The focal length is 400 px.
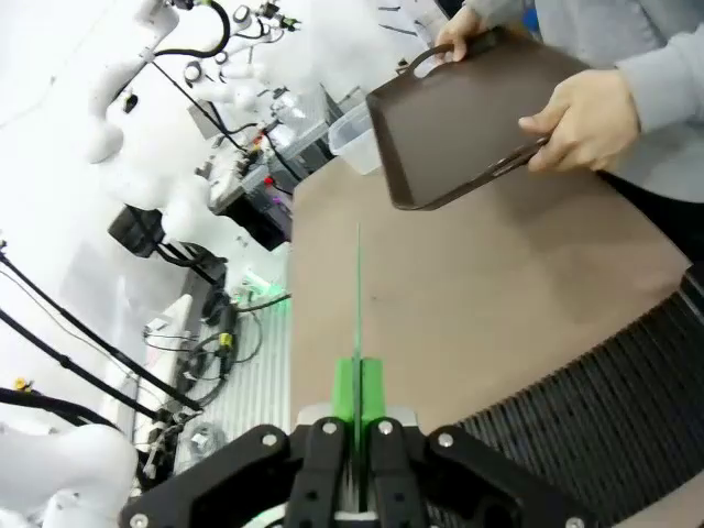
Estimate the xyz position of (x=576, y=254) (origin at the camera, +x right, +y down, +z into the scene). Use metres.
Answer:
(0.293, -0.025, 0.457)

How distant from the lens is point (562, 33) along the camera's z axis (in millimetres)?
424

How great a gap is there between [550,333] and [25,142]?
3.70 metres

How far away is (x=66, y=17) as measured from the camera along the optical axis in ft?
6.91

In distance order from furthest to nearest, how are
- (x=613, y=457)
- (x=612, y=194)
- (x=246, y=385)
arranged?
(x=246, y=385) → (x=612, y=194) → (x=613, y=457)

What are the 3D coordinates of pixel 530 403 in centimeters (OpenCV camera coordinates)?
(18.5, 13.4, 36.5)

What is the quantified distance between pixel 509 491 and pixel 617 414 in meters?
0.32

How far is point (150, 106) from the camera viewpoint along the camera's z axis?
2.82 m

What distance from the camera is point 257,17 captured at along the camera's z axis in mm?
1613

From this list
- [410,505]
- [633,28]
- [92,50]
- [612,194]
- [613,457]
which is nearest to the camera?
[410,505]

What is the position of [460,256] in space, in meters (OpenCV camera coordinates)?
(0.165, -0.026, 0.588)

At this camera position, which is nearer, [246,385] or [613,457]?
[613,457]

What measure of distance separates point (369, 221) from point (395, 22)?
1.67 m

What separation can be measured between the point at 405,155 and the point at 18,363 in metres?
2.55

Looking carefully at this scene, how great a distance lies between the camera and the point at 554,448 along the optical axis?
0.32 metres

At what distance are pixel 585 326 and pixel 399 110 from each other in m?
0.44

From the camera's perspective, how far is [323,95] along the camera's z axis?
2.31m

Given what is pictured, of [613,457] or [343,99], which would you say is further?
[343,99]

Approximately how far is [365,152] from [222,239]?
453mm

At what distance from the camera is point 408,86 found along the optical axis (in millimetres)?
633

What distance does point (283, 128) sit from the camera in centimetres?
196.9

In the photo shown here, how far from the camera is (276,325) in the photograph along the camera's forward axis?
3.351ft

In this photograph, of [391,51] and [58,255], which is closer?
[58,255]
